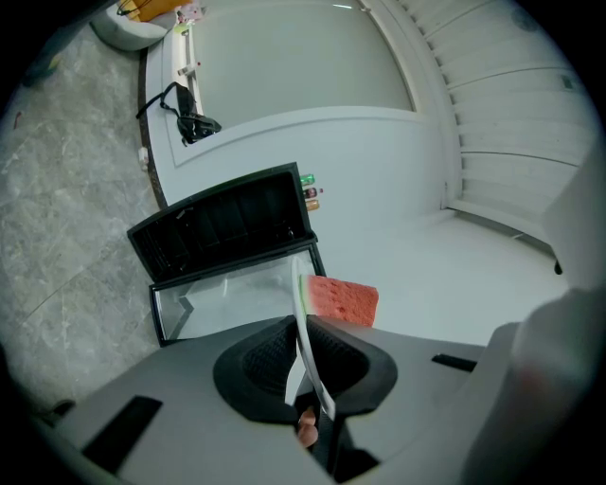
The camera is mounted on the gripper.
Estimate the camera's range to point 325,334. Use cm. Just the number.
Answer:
7.9
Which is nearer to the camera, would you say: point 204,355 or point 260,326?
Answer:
point 204,355
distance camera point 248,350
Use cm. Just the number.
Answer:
5.5
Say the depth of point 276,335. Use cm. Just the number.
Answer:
7.5
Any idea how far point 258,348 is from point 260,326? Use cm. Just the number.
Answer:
1.9
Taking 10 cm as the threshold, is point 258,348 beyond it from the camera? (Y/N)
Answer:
N
